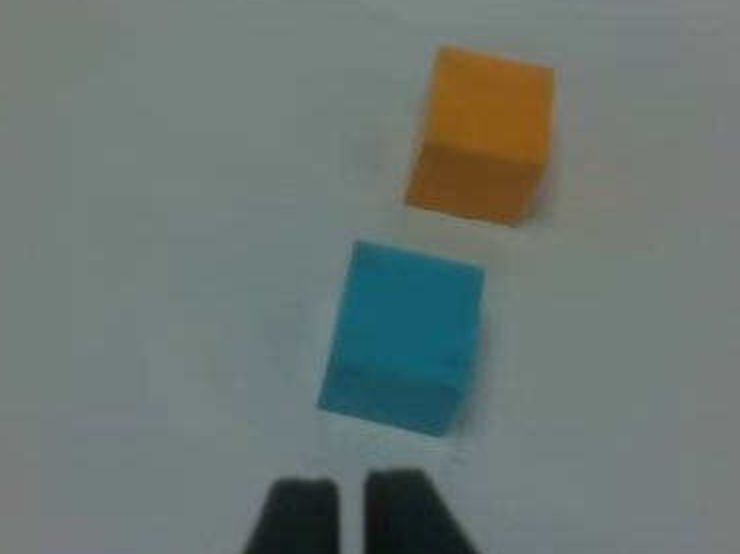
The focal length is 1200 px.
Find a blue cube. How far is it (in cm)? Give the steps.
Location: (405, 337)
Edges: (387, 424), (426, 255)
Size in pixels = √((426 - 387)² + (424 - 255)²) = 173 px
Physical size ≈ 5.3 cm
Depth = focal length × physical size / size in pixels = 1200 × 5.3 / 173 = 36.8 cm
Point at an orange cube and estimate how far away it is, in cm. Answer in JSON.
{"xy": [485, 135], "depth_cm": 38.5}
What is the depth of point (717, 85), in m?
0.460
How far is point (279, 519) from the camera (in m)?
0.104
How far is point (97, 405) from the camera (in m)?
0.362
